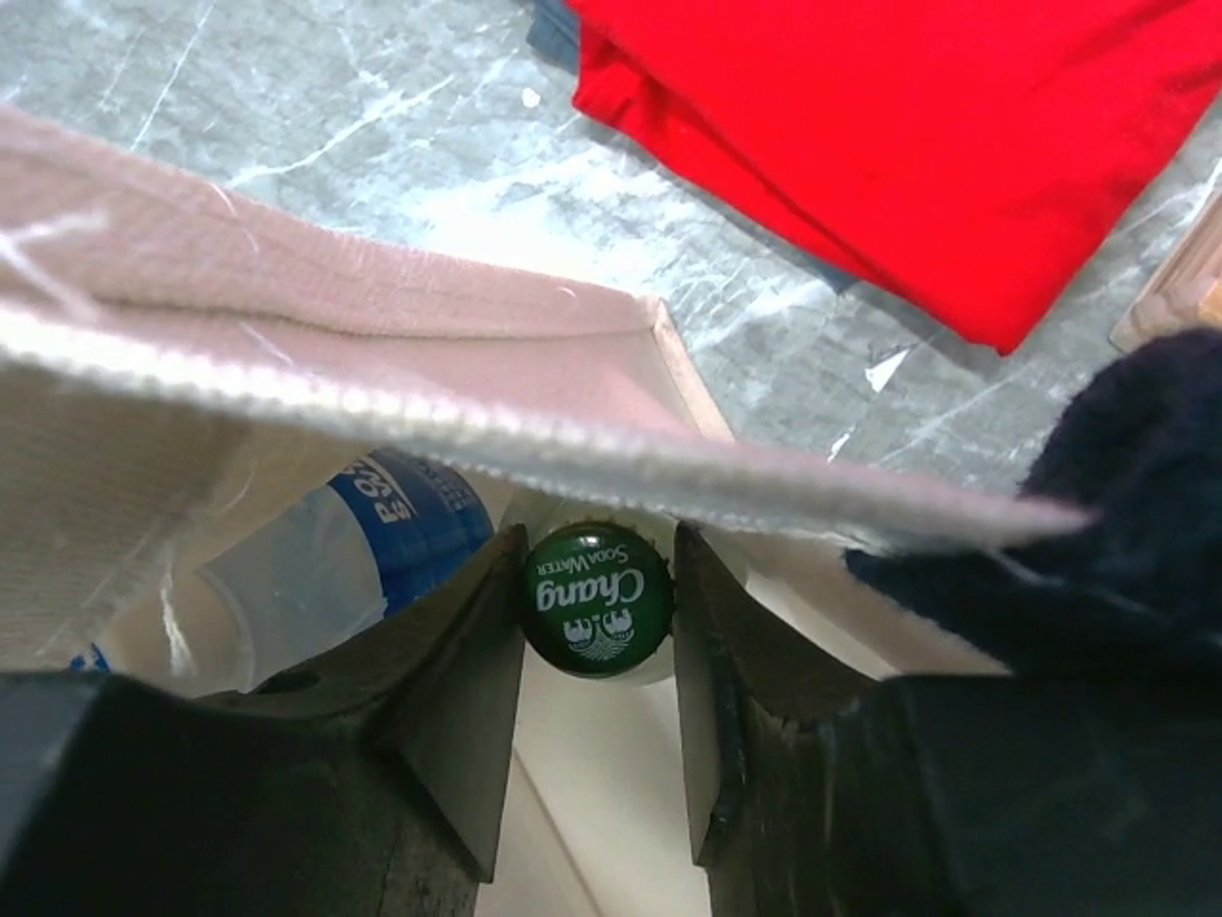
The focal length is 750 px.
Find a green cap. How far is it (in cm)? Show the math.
Position in the image: (600, 606)
Opposite edges: (594, 677), (604, 524)
Size in the image = √((604 − 594)² + (677 − 524)²) = 153 px
Physical size ≈ 2.7 cm
Distance from the camera = focal length × physical size ÷ size in the image = 750 × 2.7 ÷ 153 = 13.2 cm
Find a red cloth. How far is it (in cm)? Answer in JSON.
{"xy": [948, 148], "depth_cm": 24.2}
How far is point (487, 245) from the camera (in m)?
0.301
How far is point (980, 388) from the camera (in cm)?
28.4
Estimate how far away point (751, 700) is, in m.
0.069
